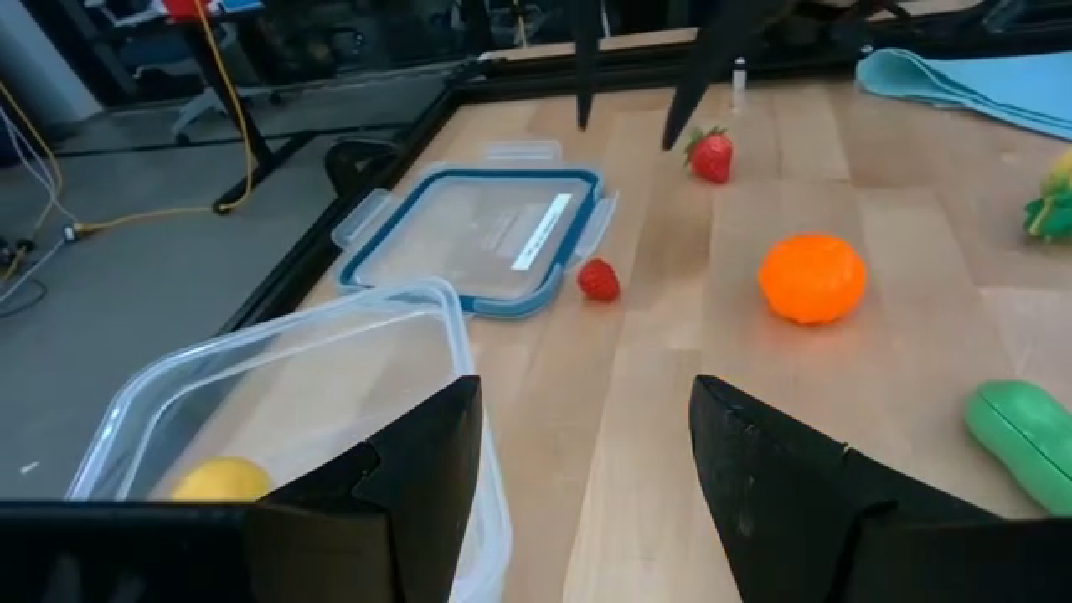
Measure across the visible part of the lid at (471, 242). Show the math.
Physical size ≈ 20.3 cm
Edges: (342, 286), (603, 199)
Apparent size = √((603 − 342)² + (286 − 199)²) = 275 px
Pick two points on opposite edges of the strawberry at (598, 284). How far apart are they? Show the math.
Physical size ≈ 2.6 cm
Edges: (598, 258), (598, 300)
Apparent size = 300 − 258 = 42 px
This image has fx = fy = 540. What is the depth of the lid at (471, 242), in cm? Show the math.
Depth = focal length × physical size / apparent size = 540 × 20.3 / 275 = 39.9 cm
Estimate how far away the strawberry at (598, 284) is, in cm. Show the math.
Depth = focal length × physical size / apparent size = 540 × 2.6 / 42 = 33.4 cm
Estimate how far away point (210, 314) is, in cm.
194.8
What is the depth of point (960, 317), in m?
0.278
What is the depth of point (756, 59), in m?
0.520
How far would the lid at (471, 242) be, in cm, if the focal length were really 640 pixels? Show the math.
Depth = focal length × physical size / apparent size = 640 × 20.3 / 275 = 47.2 cm
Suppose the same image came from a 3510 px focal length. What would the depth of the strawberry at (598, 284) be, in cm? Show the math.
Depth = focal length × physical size / apparent size = 3510 × 2.6 / 42 = 217.3 cm
